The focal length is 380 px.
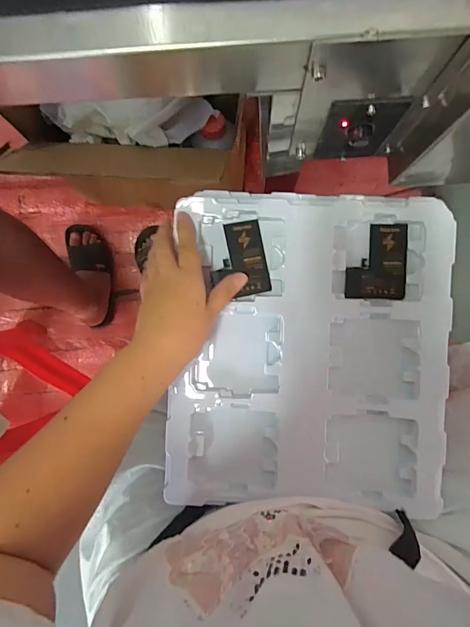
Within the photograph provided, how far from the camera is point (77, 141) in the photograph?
67.7 centimetres

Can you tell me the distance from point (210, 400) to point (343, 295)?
6.90 inches

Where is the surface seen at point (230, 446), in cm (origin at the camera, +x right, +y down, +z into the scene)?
(-0.4, 13.9, 40.4)

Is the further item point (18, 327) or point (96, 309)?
point (18, 327)

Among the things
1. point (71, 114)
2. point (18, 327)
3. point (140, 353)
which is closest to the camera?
point (140, 353)

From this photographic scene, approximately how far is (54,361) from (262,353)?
0.605 metres

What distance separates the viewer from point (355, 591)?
0.202 meters

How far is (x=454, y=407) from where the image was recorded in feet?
1.613

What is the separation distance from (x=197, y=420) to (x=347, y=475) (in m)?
0.166

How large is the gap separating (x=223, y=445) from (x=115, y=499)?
0.159 meters

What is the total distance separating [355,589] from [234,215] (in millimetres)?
323

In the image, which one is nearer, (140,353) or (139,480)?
(140,353)

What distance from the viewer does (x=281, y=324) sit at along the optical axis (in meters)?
0.399

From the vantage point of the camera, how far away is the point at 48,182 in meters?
0.882

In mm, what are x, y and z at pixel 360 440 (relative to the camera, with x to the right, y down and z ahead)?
(130, 132, 399)

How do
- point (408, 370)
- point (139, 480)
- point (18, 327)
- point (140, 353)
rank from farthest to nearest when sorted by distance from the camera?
point (18, 327) → point (139, 480) → point (408, 370) → point (140, 353)

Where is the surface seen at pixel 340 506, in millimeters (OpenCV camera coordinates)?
(103, 189, 377)

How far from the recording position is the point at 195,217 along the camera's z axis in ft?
1.302

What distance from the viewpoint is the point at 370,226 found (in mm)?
394

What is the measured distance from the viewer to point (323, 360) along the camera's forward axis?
15.57 inches

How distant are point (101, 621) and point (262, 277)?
294 millimetres

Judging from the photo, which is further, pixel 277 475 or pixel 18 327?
pixel 18 327

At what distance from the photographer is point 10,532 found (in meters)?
0.249
